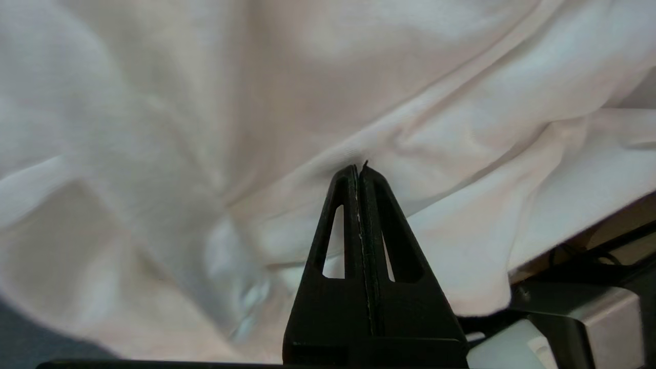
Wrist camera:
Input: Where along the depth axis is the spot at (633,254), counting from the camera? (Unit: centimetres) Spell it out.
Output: thirty centimetres
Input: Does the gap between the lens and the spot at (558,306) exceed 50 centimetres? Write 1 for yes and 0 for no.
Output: 0
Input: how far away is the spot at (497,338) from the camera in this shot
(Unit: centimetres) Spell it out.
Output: thirty centimetres
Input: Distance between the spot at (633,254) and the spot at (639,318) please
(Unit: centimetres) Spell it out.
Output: six centimetres
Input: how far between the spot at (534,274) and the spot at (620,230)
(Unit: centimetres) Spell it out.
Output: nine centimetres
